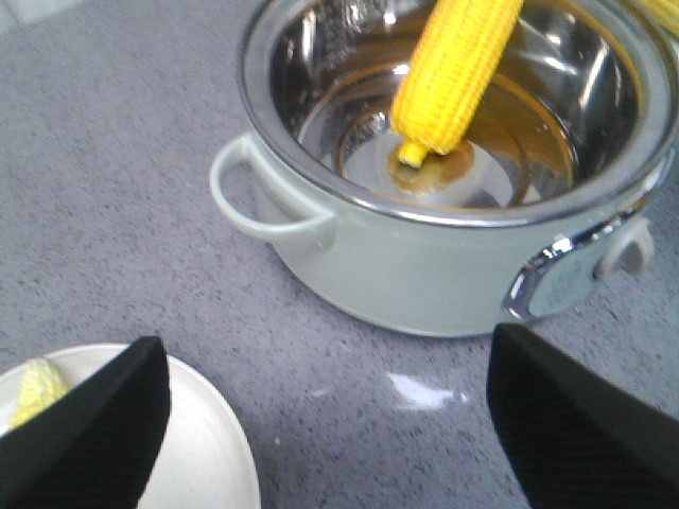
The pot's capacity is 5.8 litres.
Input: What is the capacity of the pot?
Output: The pot's capacity is 5.8 litres.
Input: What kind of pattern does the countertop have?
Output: Grey with fine light speckles
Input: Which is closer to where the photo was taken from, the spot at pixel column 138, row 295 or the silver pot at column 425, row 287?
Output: silver pot at column 425, row 287
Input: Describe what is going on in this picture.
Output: A pale pot with a shiny metal inside and a looped handle sits on a speckled grey surface, with a bright yellow ear of corn leaning inside it. A white plate holding a small yellowish item is at the lower left. Two dark gripper fingers reach in from the bottom edge.
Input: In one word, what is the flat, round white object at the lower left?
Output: Plate
